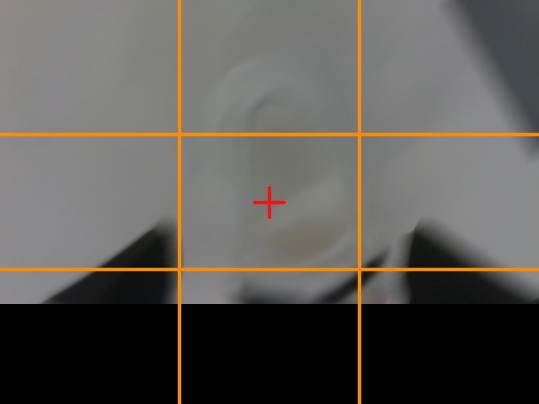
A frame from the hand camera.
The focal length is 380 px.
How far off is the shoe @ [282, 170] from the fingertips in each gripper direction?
left: 0.2 cm, up: 1.1 cm and forward: 4.0 cm
